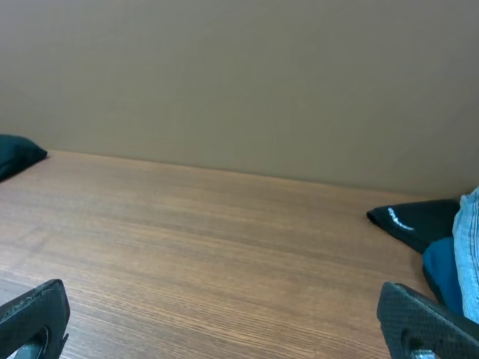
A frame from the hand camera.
Query: camera to the blue cloth at 438,257 distance pls
I need it in centimetres.
Result: 38.1 cm, roughly.
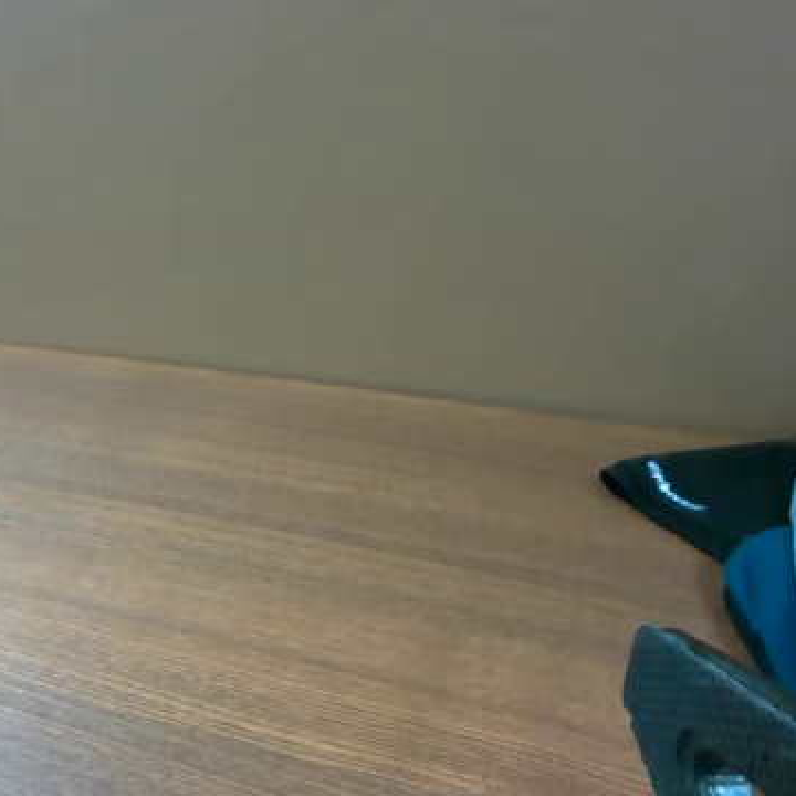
Query: camera to the blue cloth at 759,571 distance pls
I need it in centimetres.
Result: 38.1 cm, roughly.
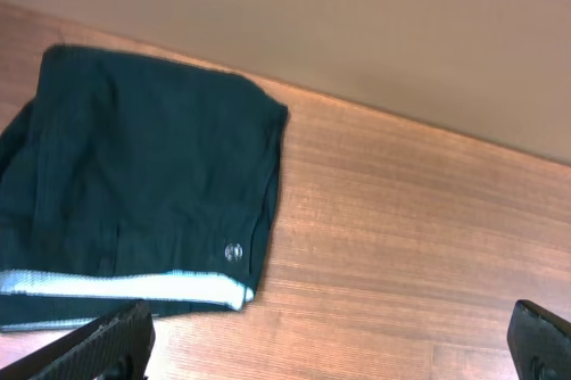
Query: camera to the black fabric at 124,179 distance pls
I need it in centimetres.
Result: 34.3 cm, roughly.
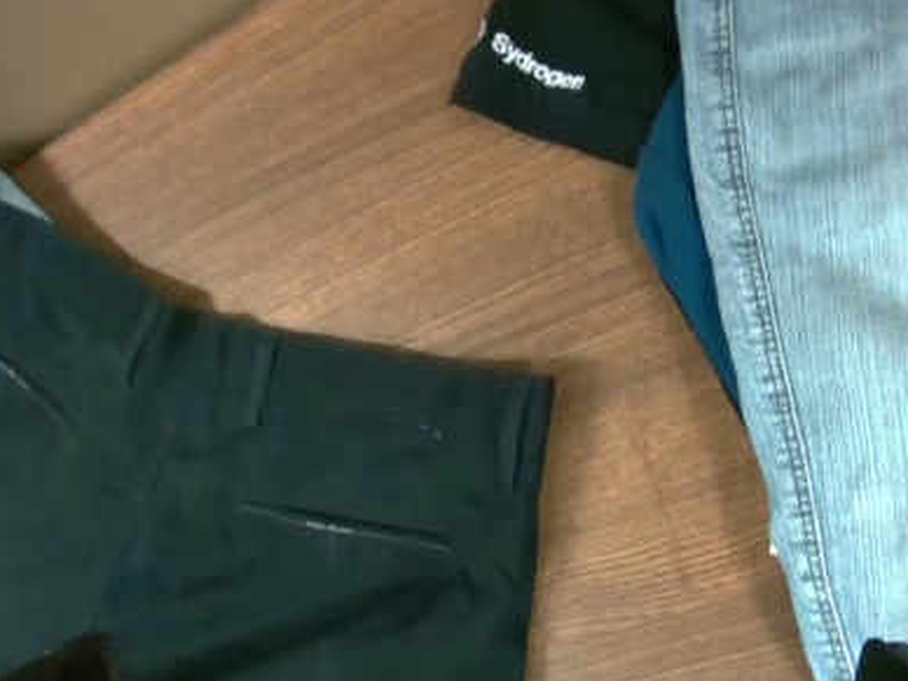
Query: camera to the blue cloth at 665,209 distance pls
I need it in centimetres.
Result: 33.1 cm, roughly.
